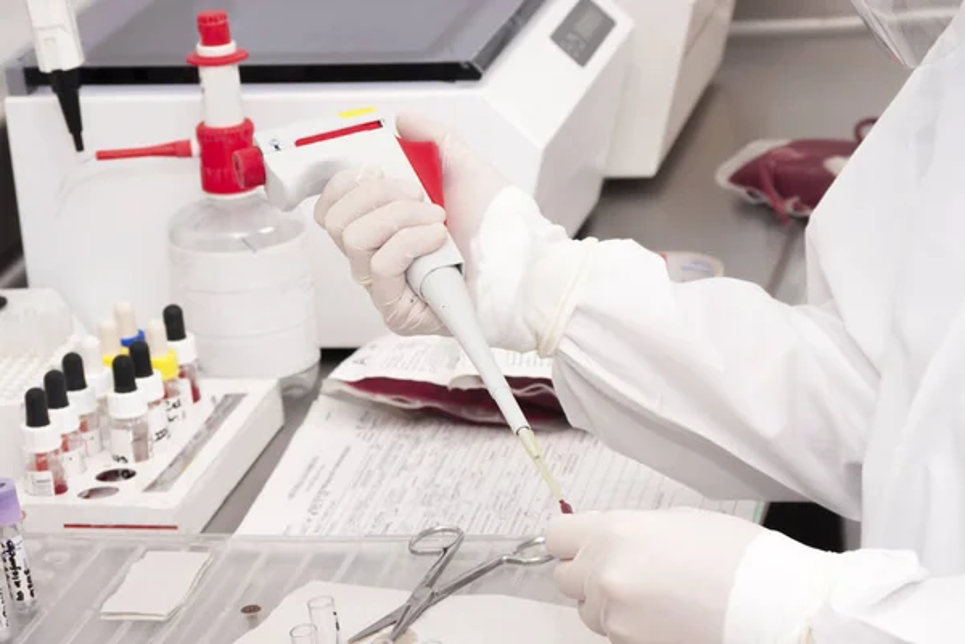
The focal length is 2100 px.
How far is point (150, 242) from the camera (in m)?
1.418
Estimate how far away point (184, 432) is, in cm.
128.8
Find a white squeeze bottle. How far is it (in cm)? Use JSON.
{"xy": [242, 247], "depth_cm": 136.2}
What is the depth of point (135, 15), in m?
1.513
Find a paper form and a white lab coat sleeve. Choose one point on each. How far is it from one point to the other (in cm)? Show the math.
Paper form: pixel (441, 477), depth ≈ 128.5 cm
White lab coat sleeve: pixel (714, 382), depth ≈ 117.0 cm
Offset in the image plane ≈ 16.6 cm
Depth offset = 128.5 − 117.0 = 11.5 cm
Total distance = √(offset in the image plane² + depth offset²) = √(16.6² + 11.5²) = 20.2 cm
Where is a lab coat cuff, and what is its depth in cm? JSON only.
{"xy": [558, 290], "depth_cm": 116.6}
